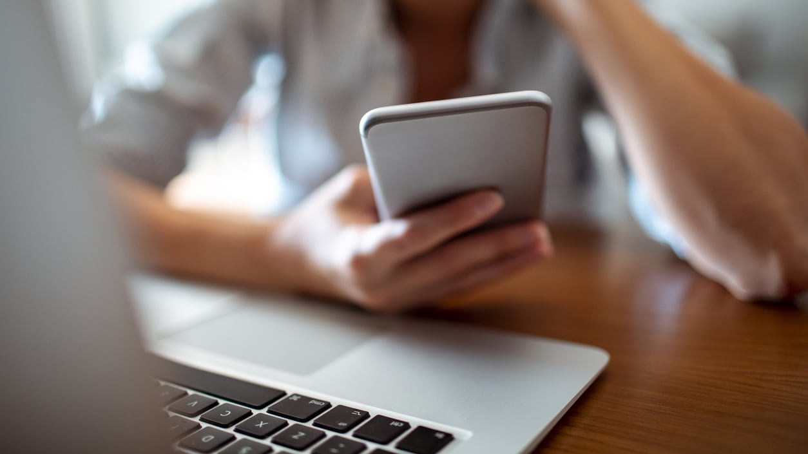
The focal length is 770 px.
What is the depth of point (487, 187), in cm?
32.5
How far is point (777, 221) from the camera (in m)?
0.36
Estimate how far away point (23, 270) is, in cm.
18.9
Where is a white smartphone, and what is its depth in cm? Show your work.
Position in the image: (460, 152)
Edges: (366, 158), (546, 146)
Size in the image = √((546 - 366)² + (158 - 146)²) = 180 px
Real size ≈ 7.0 cm
Depth = focal length · real size / size in the image = 770 · 7.0 / 180 = 29.9 cm
